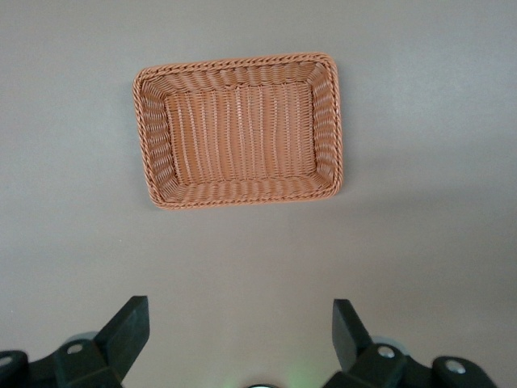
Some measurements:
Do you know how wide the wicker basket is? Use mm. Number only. 241
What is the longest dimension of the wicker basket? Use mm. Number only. 341
